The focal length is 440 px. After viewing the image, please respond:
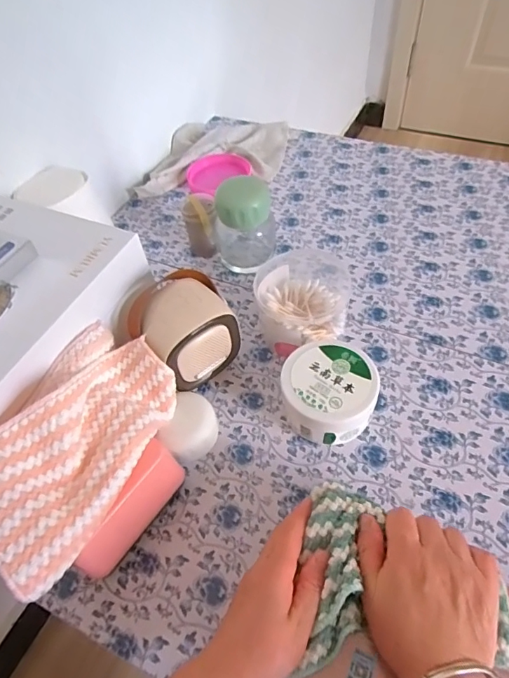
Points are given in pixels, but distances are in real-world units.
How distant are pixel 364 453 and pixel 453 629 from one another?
0.566ft

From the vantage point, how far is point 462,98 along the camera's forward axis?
1.761 meters

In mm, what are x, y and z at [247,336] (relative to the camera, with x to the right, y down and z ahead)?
(-8, -3, 536)

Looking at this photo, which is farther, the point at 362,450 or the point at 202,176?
the point at 202,176

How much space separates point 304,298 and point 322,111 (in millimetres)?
1197

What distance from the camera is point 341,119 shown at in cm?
170.3

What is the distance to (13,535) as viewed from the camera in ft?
1.035

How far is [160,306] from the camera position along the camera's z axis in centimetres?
44.8

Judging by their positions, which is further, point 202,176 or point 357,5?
point 357,5

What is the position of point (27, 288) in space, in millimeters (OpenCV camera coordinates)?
(-216, -48, 423)

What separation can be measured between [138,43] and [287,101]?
0.551m

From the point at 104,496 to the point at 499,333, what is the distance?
450 millimetres

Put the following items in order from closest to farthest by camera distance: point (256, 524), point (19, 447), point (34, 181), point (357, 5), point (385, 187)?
point (19, 447), point (256, 524), point (34, 181), point (385, 187), point (357, 5)

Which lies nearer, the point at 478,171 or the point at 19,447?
the point at 19,447

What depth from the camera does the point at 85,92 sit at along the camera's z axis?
2.015ft

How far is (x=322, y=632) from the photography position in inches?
11.86

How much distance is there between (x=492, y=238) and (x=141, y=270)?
1.544 feet

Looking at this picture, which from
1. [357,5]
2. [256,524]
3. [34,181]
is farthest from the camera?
[357,5]

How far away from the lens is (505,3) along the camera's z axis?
4.930 feet

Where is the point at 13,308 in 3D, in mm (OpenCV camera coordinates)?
(-219, -28, 404)

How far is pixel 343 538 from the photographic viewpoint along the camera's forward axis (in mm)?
331

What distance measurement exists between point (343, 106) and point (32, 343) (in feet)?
5.488

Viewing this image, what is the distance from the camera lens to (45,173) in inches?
21.58
